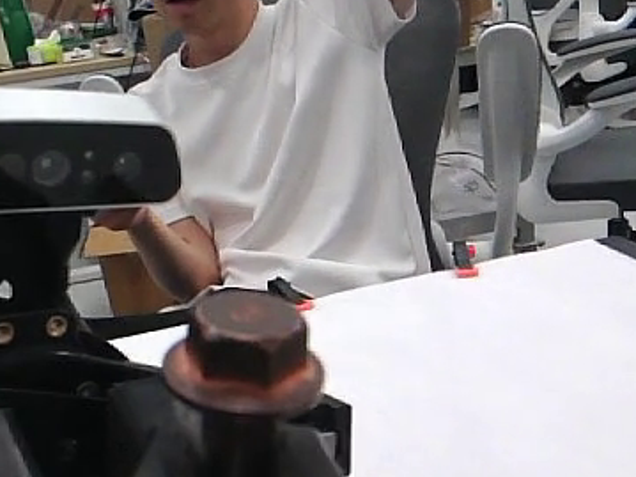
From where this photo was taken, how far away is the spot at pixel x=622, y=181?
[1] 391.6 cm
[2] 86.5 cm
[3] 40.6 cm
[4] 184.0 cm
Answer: [4] 184.0 cm
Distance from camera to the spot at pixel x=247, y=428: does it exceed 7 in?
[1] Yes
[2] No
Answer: [2] No
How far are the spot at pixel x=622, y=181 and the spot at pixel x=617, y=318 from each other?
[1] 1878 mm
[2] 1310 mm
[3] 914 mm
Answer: [2] 1310 mm
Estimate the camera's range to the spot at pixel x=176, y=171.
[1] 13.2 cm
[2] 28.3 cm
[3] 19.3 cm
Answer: [3] 19.3 cm
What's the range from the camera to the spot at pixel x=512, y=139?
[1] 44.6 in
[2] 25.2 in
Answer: [1] 44.6 in
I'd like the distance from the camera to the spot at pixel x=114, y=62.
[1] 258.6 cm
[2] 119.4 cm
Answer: [1] 258.6 cm
